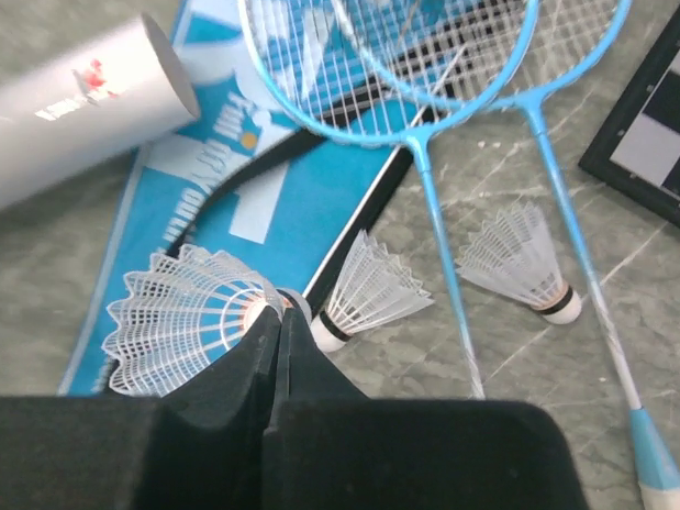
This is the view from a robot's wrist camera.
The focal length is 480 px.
1. What's the z-distance of pixel (521, 339) from the camera?
(1) 649 millimetres
(2) 336 millimetres
(3) 174 millimetres
(4) 1252 millimetres
(2) 336 millimetres
2. Pixel (158, 106) is how far from the camera?
(1) 532 millimetres
(2) 140 millimetres
(3) 272 millimetres
(4) 1037 millimetres
(3) 272 millimetres
3. I want to know how far pixel (490, 35) is from the camera.
(1) 170 millimetres
(2) 345 millimetres
(2) 345 millimetres
4. What's the spatial distance between pixel (25, 311) and pixel (220, 119)?
(1) 127 millimetres
(2) 200 millimetres
(2) 200 millimetres
5. I'd like the distance from the camera to pixel (189, 90).
(1) 148 millimetres
(2) 302 millimetres
(2) 302 millimetres
